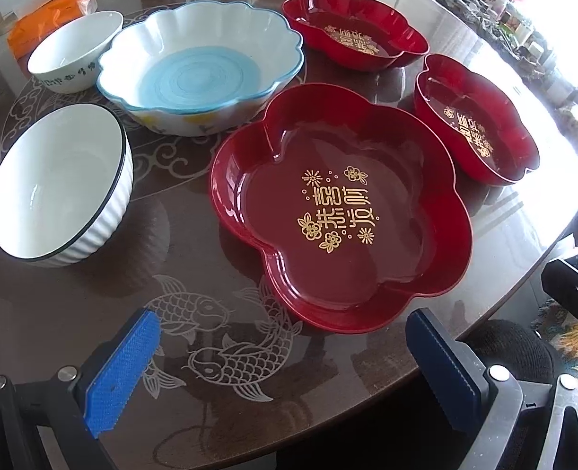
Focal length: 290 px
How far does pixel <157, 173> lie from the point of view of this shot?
20.6 centimeters
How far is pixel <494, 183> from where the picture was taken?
22.6 centimeters
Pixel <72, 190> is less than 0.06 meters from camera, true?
No
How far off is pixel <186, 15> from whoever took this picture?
22.5 centimeters
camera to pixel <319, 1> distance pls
29.9 centimeters
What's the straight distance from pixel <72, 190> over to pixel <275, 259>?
15.0 centimeters
